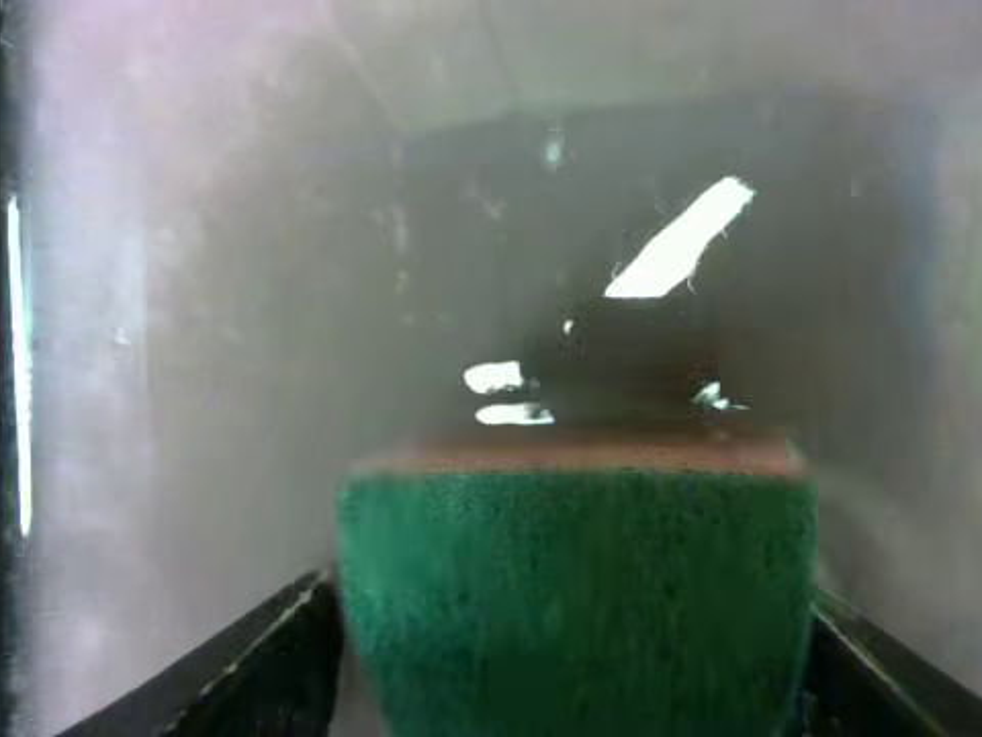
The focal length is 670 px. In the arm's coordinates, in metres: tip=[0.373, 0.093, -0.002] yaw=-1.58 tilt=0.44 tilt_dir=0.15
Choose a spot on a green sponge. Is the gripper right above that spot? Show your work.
Green sponge: at (575, 586)
Where the gripper would land: (549, 609)
Offset right in the picture ≈ 0.005 m
Offset up in the picture ≈ 0.012 m
Picture right, in the arm's axes = (cos(yaw), sin(yaw)) = (cos(-1.58), sin(-1.58)) = (-0.009, -1.000)
Picture up, in the arm's axes = (-sin(yaw), cos(yaw)) = (1.000, -0.009)
Move = offset right × picture right + offset up × picture up = 0.005 × (-0.009, -1.000) + 0.012 × (1.000, -0.009) = (0.012, -0.005) m
Target = tip + move = (0.373, 0.093) + (0.012, -0.005) = (0.385, 0.088) m
Length of the move = √(0.012² + (-0.005)²) = 0.013 m
Lined up (within 0.02 m)? 0.013 < 0.02, so yes
